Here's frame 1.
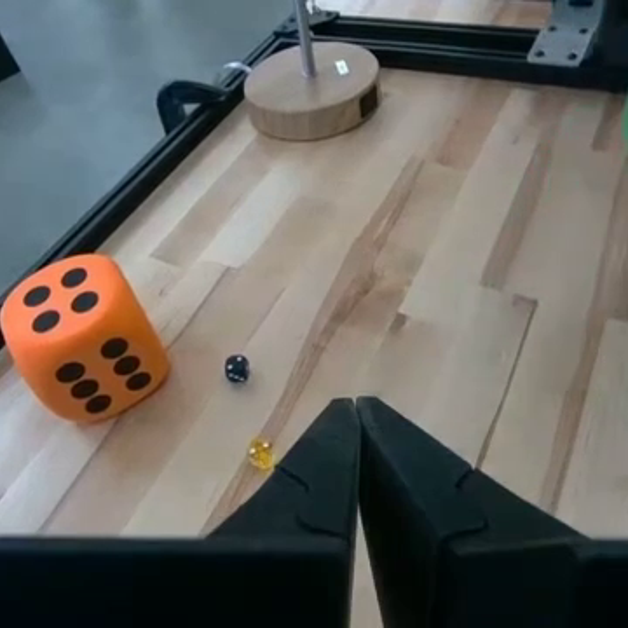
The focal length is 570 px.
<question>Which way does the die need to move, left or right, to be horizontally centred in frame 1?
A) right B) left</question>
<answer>A</answer>
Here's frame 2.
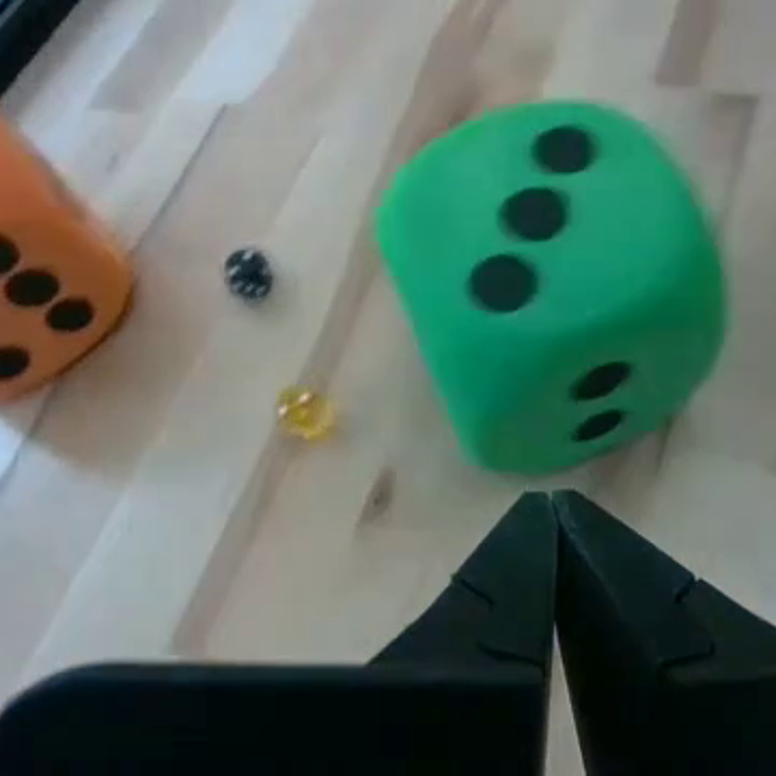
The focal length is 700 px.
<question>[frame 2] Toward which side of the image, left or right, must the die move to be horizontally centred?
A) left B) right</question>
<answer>A</answer>
